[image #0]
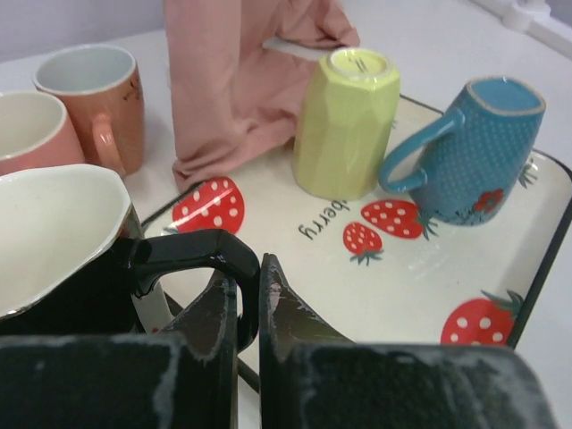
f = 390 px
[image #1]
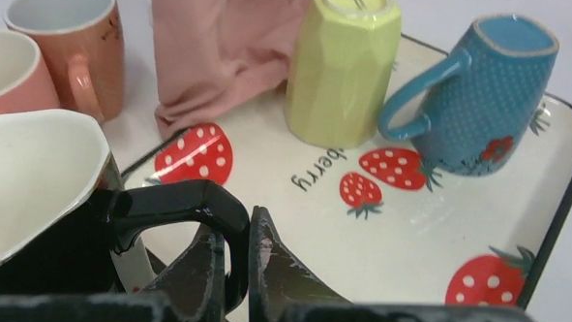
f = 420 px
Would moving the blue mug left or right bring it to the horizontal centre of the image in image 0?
left

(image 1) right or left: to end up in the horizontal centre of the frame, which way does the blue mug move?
left

